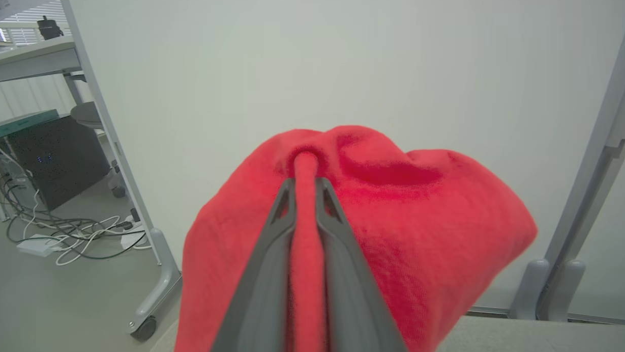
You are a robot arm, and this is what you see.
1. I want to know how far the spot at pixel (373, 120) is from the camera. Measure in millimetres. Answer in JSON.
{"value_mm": 452}
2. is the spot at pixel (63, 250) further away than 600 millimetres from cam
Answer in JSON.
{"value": true}
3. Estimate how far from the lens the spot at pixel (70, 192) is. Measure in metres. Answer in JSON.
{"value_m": 1.382}
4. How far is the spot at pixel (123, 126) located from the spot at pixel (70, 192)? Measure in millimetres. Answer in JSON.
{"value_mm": 1260}
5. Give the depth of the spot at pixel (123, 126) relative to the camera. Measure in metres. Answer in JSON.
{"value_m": 0.578}
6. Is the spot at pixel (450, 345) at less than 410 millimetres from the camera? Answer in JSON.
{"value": true}
